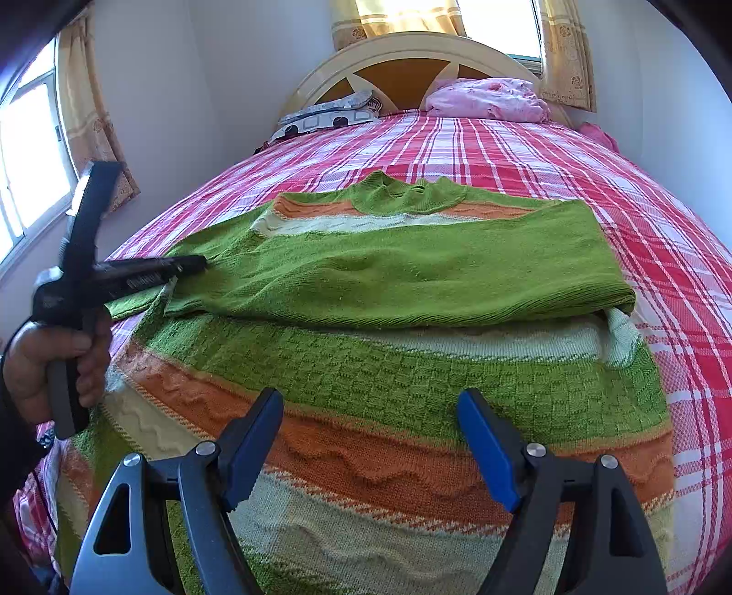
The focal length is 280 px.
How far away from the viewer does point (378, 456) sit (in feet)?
0.326

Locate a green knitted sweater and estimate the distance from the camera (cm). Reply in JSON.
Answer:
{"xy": [393, 270], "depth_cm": 17.6}

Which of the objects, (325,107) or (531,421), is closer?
(531,421)

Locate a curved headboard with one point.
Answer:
(411, 50)

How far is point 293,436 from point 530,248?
0.192 m

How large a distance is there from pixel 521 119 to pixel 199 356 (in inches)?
49.81

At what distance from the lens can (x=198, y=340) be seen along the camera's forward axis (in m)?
0.178

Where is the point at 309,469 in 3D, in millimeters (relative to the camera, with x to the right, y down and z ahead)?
(-23, 62, 99)

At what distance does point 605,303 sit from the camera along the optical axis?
11.1 cm

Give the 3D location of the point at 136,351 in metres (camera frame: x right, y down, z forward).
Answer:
(-0.210, 0.032, 0.189)

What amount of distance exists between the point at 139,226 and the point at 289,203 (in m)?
1.481

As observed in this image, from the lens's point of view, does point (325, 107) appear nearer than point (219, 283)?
No

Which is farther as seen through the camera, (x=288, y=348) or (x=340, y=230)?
(x=340, y=230)

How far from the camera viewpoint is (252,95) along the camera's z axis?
1.379 m

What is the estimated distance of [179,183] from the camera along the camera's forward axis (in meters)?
1.346

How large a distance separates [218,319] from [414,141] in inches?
23.03

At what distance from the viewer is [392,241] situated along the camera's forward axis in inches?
8.40

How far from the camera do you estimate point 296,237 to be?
0.873ft

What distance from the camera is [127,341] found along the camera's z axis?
214 mm

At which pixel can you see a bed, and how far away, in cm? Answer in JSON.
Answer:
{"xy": [571, 151], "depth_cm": 43.6}
